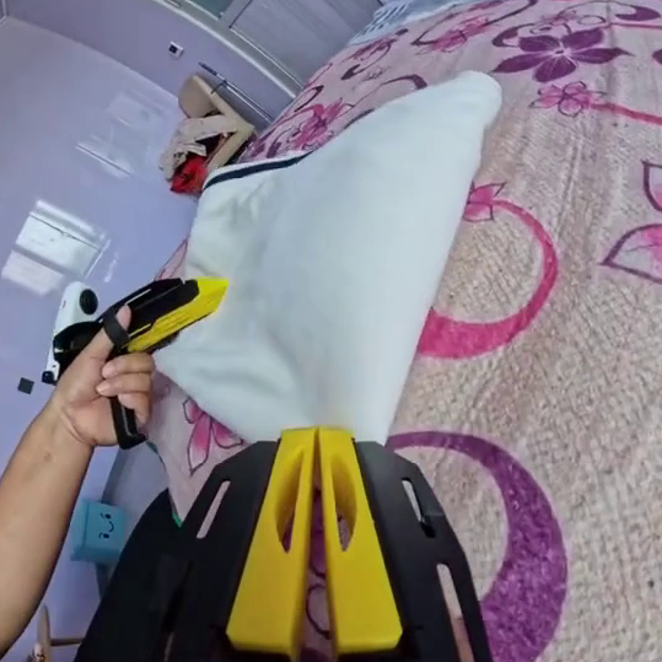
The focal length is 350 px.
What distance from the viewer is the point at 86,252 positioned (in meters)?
1.831

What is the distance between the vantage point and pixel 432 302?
6.83 inches

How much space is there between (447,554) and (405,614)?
1.9 cm

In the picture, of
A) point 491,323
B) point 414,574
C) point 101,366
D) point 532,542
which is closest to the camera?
point 414,574

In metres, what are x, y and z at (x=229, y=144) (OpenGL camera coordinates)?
(-0.540, 1.070, -1.817)

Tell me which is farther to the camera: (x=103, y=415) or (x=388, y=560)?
(x=103, y=415)

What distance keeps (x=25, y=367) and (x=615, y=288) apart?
98.57 inches

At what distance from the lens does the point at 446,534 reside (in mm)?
70

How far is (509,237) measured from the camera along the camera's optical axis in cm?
17.1

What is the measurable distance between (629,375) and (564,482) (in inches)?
1.86

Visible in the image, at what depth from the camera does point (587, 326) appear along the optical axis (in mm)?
119

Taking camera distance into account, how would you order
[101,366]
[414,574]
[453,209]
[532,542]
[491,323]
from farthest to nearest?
1. [101,366]
2. [453,209]
3. [491,323]
4. [532,542]
5. [414,574]

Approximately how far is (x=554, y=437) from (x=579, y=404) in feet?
0.051

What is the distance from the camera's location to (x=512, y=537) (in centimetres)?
9.0

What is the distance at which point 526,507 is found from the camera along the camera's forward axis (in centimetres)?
9.4

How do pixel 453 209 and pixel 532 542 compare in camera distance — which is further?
pixel 453 209

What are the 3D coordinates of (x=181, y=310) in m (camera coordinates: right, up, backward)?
(-0.132, 0.023, -0.297)

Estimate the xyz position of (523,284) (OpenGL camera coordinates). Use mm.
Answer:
(87, 26, -149)

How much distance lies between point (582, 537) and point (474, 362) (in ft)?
0.267

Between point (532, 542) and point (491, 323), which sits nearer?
point (532, 542)

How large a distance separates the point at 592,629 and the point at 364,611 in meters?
0.077

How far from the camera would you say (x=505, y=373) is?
0.422ft

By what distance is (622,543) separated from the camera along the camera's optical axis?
6.9 centimetres
